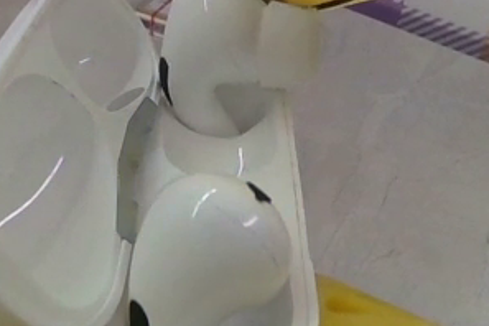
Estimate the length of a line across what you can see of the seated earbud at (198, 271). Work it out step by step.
Real span ≈ 1.5 cm
Endpoints: (129, 271), (288, 271)
Apparent span = 288 - 129 = 159 px
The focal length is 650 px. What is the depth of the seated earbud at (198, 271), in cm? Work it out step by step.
Distance from the camera = focal length * real span / apparent span = 650 * 1.5 / 159 = 6.1 cm
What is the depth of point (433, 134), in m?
0.476
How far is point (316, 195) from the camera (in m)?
0.411
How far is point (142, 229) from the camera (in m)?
0.062
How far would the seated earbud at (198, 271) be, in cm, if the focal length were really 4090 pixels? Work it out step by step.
Distance from the camera = focal length * real span / apparent span = 4090 * 1.5 / 159 = 38.6 cm
